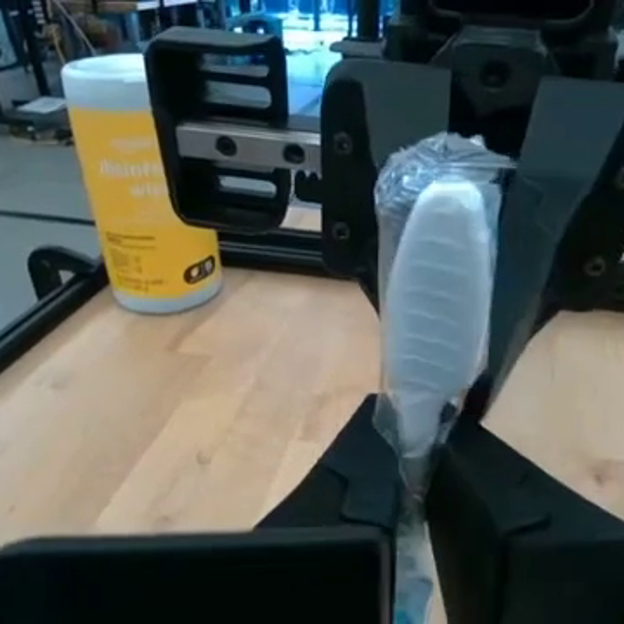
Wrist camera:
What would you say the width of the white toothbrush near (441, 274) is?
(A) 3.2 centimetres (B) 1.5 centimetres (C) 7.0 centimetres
(B) 1.5 centimetres
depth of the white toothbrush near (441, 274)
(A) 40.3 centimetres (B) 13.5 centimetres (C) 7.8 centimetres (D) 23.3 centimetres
(C) 7.8 centimetres
